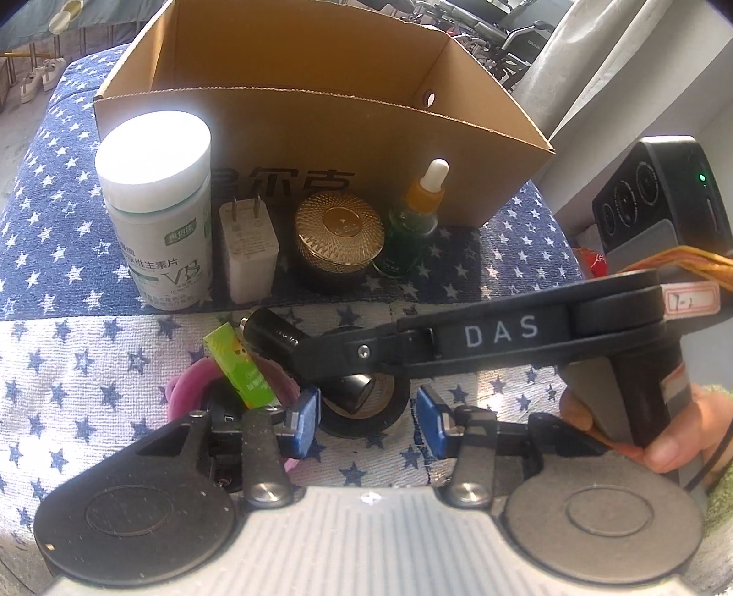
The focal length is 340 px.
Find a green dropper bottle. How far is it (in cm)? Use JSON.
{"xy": [413, 222], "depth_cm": 21.9}
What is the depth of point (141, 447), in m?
0.069
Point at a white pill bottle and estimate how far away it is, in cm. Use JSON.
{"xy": [154, 164], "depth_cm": 10.9}
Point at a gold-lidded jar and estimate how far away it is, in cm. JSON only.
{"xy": [339, 232], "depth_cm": 21.3}
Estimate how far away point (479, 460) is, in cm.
7.3
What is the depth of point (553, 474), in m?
0.061
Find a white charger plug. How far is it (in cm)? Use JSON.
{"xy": [250, 247], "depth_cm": 18.3}
